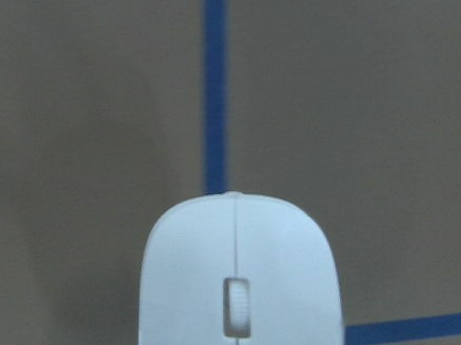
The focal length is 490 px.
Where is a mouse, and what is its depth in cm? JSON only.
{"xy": [240, 280], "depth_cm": 12.0}
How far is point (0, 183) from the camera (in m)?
0.208
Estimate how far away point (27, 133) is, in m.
0.209
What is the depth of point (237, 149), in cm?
22.2
